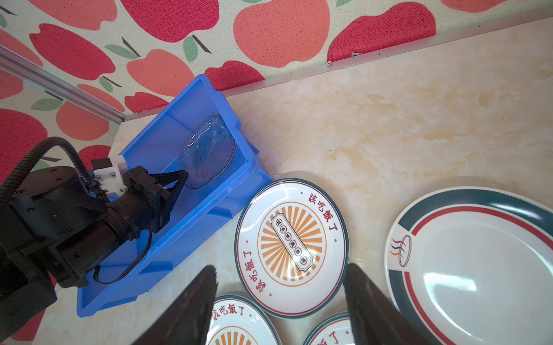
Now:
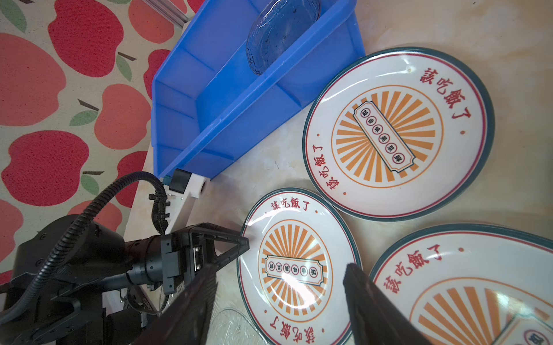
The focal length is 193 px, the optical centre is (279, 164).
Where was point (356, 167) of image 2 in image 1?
[277, 269]
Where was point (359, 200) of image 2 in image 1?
[281, 300]
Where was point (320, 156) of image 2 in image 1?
[250, 261]
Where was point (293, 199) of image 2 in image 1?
[230, 305]
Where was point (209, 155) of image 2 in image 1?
[149, 273]
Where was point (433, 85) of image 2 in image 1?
[316, 205]
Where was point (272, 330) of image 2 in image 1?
out of view
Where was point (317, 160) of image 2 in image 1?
[247, 265]
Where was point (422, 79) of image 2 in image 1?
[309, 200]
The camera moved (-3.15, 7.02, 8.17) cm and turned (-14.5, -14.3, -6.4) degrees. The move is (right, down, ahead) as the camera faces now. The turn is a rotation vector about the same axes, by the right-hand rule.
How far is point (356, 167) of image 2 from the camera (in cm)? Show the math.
Match in image 1: (277, 269)
Lens distortion: small, but non-square pixels can throw off triangulation
Estimated depth: about 23.0 cm
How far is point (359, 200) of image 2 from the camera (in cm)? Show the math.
Match in image 1: (281, 300)
Lens distortion: small, but non-square pixels can throw off triangulation
Estimated depth: about 21.6 cm
